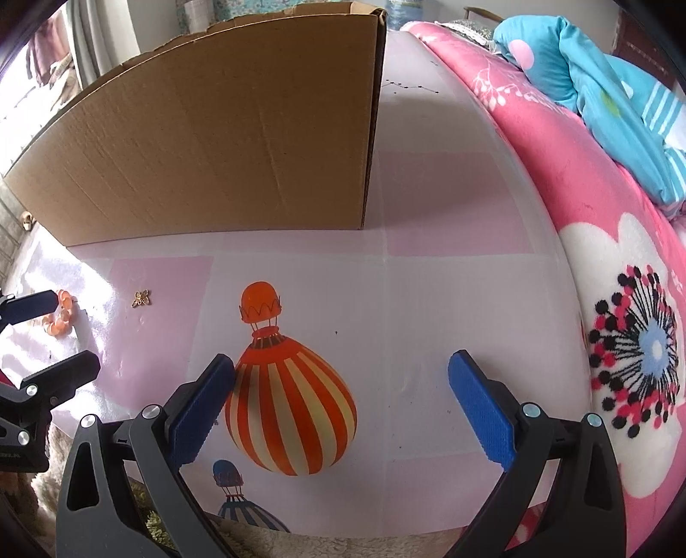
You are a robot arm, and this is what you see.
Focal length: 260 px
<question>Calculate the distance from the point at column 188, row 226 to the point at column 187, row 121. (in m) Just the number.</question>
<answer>0.077</answer>
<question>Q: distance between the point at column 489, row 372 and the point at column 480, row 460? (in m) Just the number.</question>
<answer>0.043</answer>
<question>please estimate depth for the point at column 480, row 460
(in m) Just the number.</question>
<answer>0.088</answer>
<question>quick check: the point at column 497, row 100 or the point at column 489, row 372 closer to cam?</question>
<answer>point at column 489, row 372</answer>
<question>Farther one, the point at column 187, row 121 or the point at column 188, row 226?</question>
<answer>point at column 188, row 226</answer>
